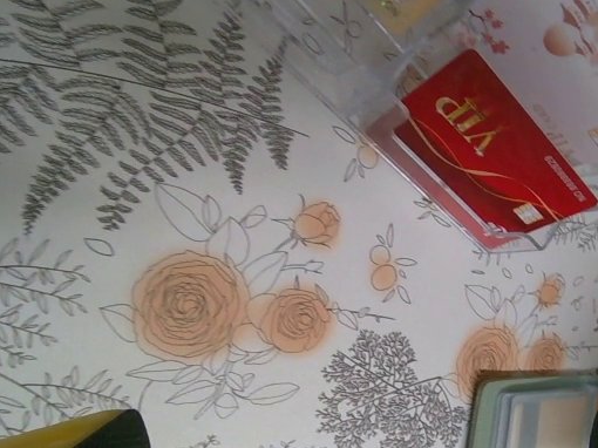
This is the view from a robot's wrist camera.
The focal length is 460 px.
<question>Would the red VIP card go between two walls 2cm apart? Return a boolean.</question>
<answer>false</answer>
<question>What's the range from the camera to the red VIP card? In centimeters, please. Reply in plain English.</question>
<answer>Its depth is about 17.2cm.</answer>
